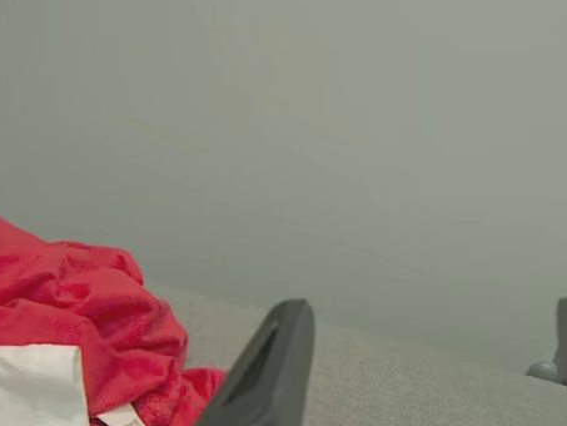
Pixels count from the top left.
What is the depth value of point x=278, y=271?
It's 739 millimeters away.
how far away is point x=545, y=172 from the camera in this shot
It's roughly 650 millimeters from the lens.
i need the depth for point x=503, y=23
About 611 millimeters from the camera.
In the actual world, point x=376, y=109 is how far from point x=466, y=237?
I get 178 millimeters.
What's the depth to point x=417, y=206?
687 millimeters, roughly.
How far off is point x=376, y=109 from whoever took this picture?
The camera is 661 millimeters from point x=376, y=109.
the depth at point x=466, y=237?
689 millimeters or so.
How far is point x=278, y=271 away from point x=545, y=172?
roughly 328 millimeters
